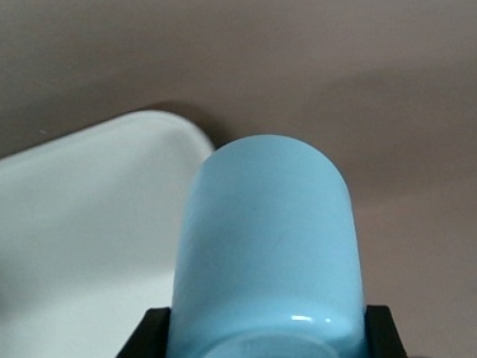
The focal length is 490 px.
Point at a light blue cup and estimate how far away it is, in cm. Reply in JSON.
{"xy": [266, 352], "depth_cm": 12.4}
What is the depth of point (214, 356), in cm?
12.3
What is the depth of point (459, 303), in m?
0.338
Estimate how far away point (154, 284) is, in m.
0.298
